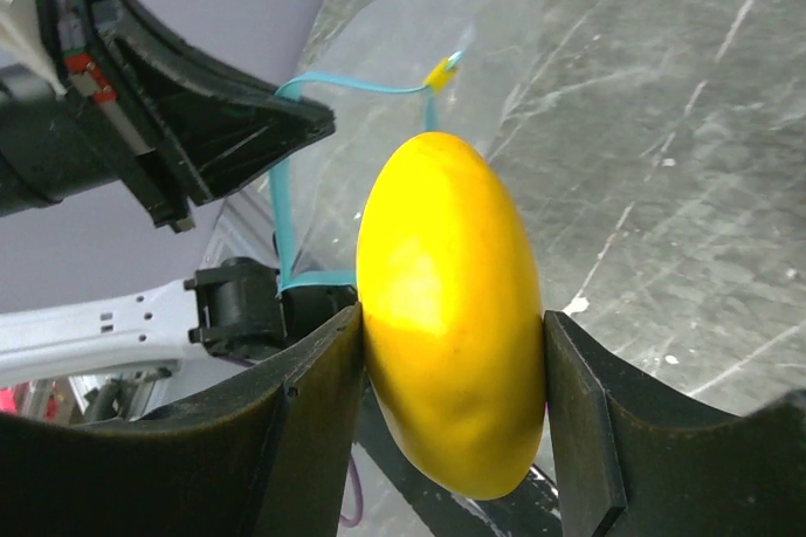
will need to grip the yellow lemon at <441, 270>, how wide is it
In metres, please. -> 0.047m
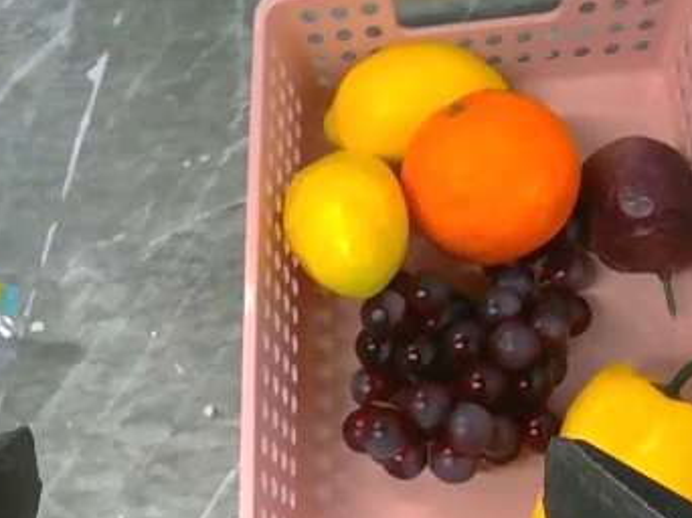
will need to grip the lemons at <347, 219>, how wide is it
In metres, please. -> 0.052m
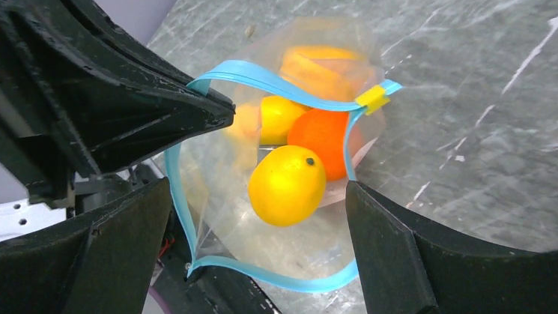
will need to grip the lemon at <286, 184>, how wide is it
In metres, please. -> 0.074m
